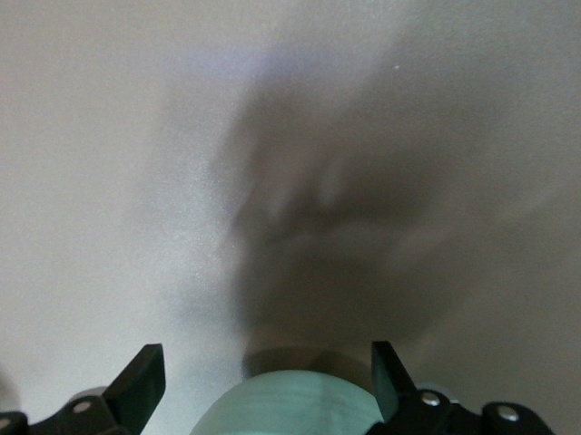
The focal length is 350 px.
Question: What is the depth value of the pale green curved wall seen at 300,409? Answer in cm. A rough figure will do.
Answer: around 15 centimeters

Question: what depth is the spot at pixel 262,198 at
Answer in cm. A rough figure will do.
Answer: around 15 centimeters

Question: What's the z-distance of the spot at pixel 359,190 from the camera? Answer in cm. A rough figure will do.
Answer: around 14 centimeters

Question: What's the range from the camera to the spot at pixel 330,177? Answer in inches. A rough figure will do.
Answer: around 5 inches

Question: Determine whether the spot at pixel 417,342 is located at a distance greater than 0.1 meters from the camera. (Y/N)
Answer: Y

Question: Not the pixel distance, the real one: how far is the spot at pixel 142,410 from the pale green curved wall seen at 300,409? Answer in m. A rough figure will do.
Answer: around 0.07 meters

